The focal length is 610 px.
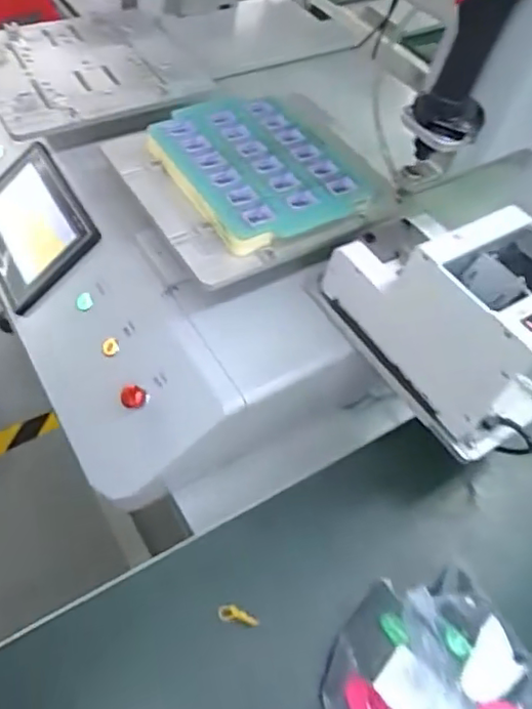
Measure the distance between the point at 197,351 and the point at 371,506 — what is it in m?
0.24

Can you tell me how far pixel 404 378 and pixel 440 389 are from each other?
0.133ft

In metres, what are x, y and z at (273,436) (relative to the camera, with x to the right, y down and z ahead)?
(0.006, 0.094, 0.740)

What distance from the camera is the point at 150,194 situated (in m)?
0.64

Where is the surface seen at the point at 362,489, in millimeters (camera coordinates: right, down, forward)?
(96, 135, 673)

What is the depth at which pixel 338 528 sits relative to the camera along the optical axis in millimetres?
671

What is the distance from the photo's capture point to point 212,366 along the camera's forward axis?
614 millimetres

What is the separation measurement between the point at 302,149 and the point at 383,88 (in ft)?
1.58

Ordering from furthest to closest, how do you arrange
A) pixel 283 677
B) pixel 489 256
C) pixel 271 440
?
pixel 271 440 → pixel 283 677 → pixel 489 256

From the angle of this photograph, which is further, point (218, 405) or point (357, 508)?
point (357, 508)

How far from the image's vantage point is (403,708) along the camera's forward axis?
1.722 ft

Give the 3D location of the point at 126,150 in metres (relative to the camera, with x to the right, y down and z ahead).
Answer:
(-0.161, -0.237, 0.673)

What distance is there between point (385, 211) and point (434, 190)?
0.15 m

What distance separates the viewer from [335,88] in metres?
0.95

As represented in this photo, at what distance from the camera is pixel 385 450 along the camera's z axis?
26.68 inches

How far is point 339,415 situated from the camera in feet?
2.58

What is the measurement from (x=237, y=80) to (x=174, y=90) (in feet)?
0.61

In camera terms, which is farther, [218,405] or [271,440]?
[271,440]

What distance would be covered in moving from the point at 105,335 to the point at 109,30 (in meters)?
0.48

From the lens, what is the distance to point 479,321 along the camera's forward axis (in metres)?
0.51

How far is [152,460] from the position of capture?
0.61m

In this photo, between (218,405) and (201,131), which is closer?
(218,405)

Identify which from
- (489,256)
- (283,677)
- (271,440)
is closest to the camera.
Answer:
(489,256)
